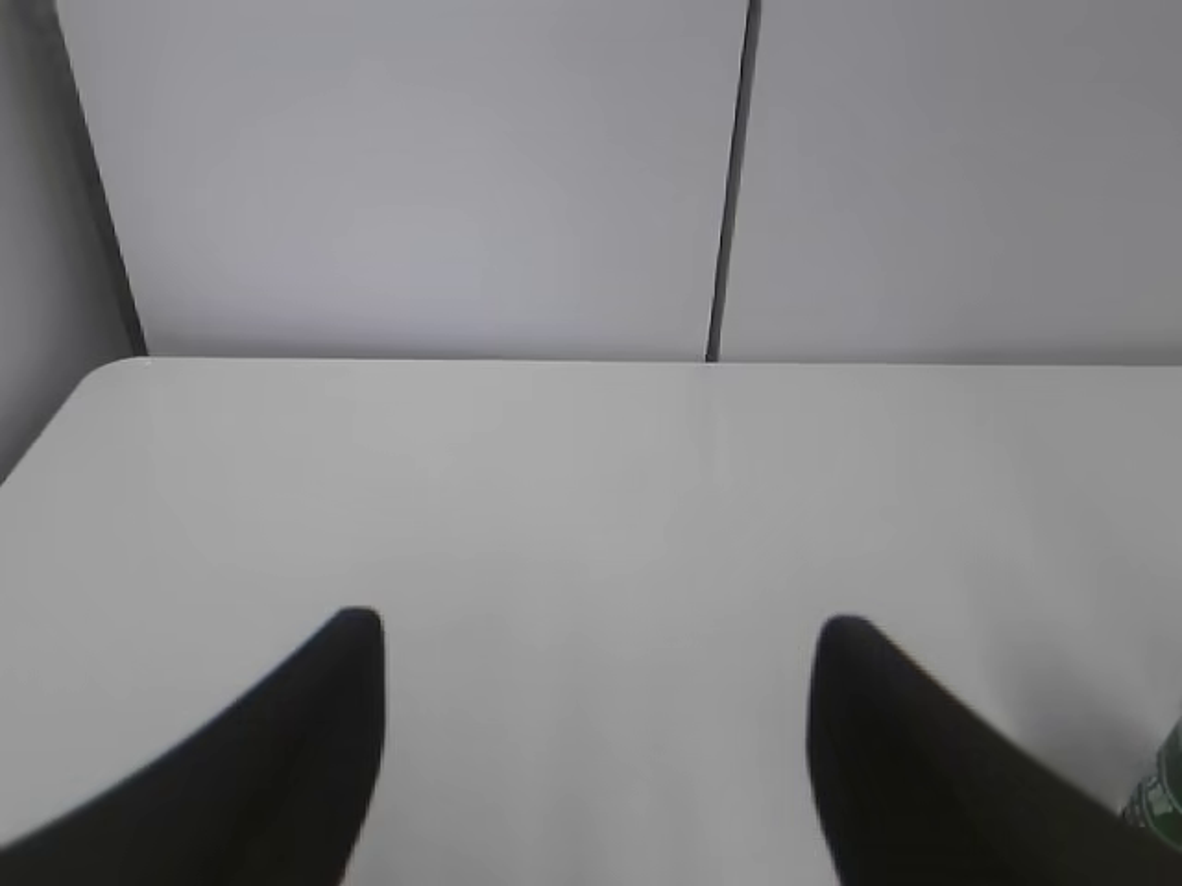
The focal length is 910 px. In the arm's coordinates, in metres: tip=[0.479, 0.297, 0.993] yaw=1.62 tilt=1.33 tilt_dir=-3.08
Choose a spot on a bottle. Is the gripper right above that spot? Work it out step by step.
Bottle: at (1166, 800)
Where the gripper would land: below the picture
Gap right in the picture ~ 0.170 m
Gap up in the picture ~ 0.083 m
Picture right, in the arm's axes = (cos(yaw), sin(yaw)) = (cos(1.62), sin(1.62)) = (-0.049, 0.999)
Picture up, in the arm's axes = (-sin(yaw), cos(yaw)) = (-0.999, -0.049)
Move = gap right * picture right + gap up * picture up = 0.170 * (-0.049, 0.999) + 0.083 * (-0.999, -0.049) = (-0.091, 0.166) m
Goal = tip + move = (0.479, 0.297) + (-0.091, 0.166) = (0.388, 0.463) m
Distance to move = sqrt((-0.091)**2 + 0.166**2) = 0.189 m
Lined up (within 0.02 m)? 0.189 >= 0.02, so no
